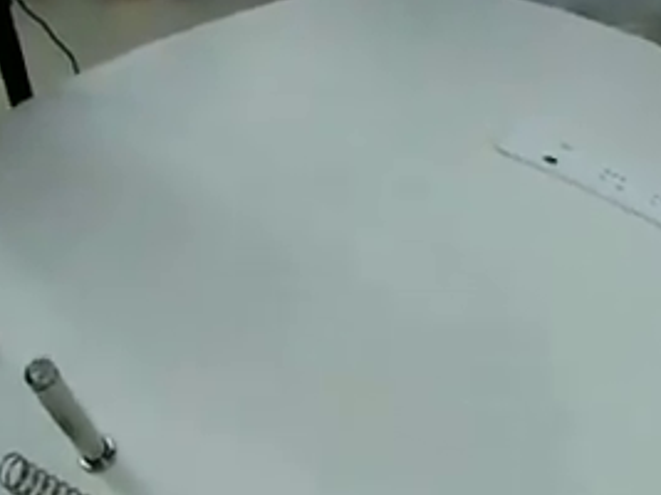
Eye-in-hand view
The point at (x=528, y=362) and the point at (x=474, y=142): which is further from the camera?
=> The point at (x=474, y=142)
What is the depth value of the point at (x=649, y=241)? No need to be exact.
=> ~30cm
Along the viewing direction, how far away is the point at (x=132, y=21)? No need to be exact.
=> ~373cm
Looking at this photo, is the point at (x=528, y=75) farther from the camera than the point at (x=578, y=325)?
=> Yes
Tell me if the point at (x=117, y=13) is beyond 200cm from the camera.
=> Yes
